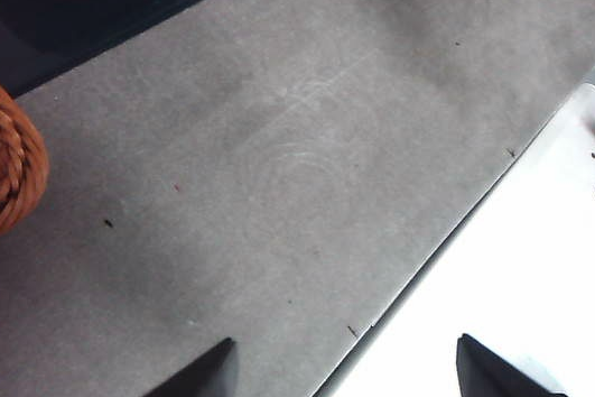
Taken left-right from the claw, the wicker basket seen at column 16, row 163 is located 0.142 meters to the left.
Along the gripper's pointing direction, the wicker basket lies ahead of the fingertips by 0.107 meters.
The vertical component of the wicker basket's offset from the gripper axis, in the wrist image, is 0.021 meters up.
